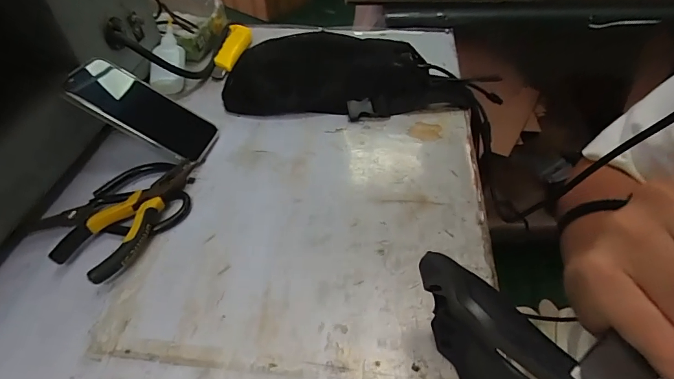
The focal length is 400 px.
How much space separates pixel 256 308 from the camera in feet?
1.129

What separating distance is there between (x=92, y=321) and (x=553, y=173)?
50.72 inches

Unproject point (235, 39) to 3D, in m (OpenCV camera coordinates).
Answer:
(-0.174, -0.256, 0.676)

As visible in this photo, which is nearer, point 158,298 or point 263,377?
point 263,377

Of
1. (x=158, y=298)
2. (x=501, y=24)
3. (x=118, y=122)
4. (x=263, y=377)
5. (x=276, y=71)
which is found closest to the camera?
(x=263, y=377)

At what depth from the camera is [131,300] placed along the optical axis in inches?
13.79

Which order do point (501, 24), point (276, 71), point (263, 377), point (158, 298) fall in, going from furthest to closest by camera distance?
point (501, 24) → point (276, 71) → point (158, 298) → point (263, 377)

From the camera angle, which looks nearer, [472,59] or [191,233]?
[191,233]

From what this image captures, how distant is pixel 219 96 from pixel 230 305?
0.348 meters

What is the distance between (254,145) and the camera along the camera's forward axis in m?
0.496

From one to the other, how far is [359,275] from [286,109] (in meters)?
0.275

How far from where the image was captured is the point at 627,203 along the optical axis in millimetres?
314

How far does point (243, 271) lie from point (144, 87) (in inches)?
10.55

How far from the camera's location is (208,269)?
1.216 feet

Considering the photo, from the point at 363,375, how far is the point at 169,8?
2.360ft

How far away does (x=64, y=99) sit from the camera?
43.2cm

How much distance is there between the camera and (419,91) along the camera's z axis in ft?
1.815

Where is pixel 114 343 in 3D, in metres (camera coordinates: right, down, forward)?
(-0.184, 0.127, 0.327)

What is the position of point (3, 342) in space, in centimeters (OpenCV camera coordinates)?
(-28.2, 12.9, 33.3)

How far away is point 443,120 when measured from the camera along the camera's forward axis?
0.525 metres

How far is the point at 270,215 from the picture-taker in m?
0.416

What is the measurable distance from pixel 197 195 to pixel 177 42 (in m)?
0.325

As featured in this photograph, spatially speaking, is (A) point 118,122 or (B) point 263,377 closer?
(B) point 263,377
